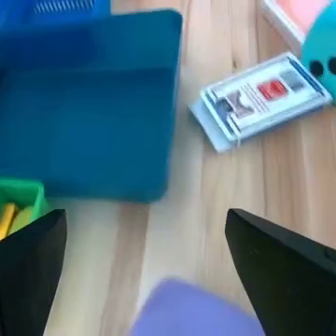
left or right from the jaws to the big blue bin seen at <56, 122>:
Left.
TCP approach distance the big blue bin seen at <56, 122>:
25 cm.
